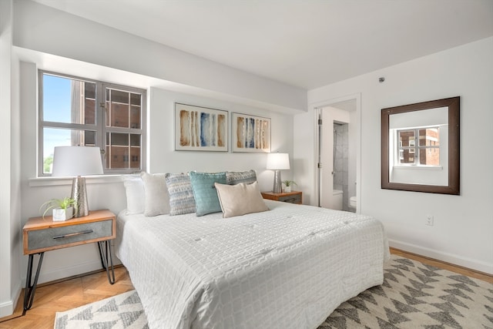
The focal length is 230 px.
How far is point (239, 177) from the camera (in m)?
2.787
